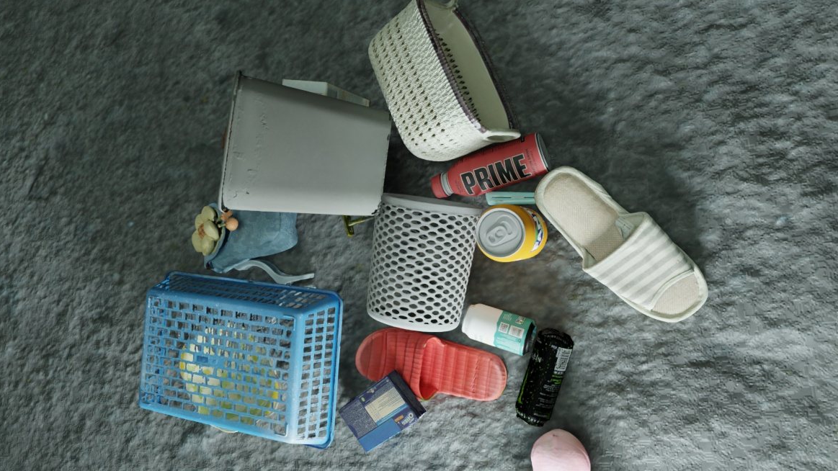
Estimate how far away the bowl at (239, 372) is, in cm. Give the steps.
Opposite edges: (183, 383), (286, 383)
True size ~ 18.4 cm
Size in the image = 286 - 183 = 103 px
Focal length ~ 660 px
Distance from the camera = focal length * true size / size in the image = 660 * 18.4 / 103 = 117.9 cm
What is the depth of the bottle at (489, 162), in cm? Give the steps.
Opposite edges: (431, 188), (546, 150)
True size ~ 18.3 cm
Size in the image = sqrt((546 - 431)**2 + (188 - 150)**2) = 121 px
Distance from the camera = focal length * true size / size in the image = 660 * 18.3 / 121 = 99.8 cm
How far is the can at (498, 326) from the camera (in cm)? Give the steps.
Opposite edges: (463, 317), (532, 339)
True size ~ 10.7 cm
Size in the image = sqrt((532 - 463)**2 + (339 - 317)**2) = 72 px
Distance from the camera = focal length * true size / size in the image = 660 * 10.7 / 72 = 98.1 cm
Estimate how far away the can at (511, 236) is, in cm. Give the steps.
Opposite edges: (475, 233), (547, 233)
True size ~ 10.2 cm
Size in the image = 547 - 475 = 72 px
Distance from the camera = focal length * true size / size in the image = 660 * 10.2 / 72 = 93.5 cm
